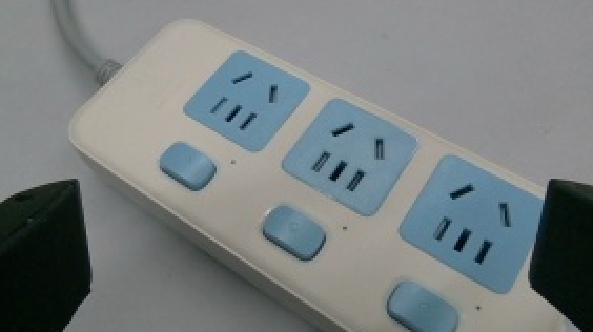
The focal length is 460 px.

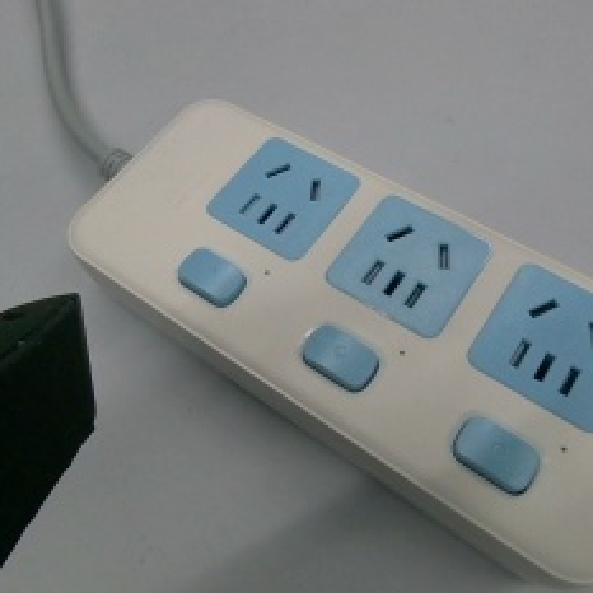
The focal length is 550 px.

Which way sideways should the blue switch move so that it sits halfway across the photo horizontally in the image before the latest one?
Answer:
left
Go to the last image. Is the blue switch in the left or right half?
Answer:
right
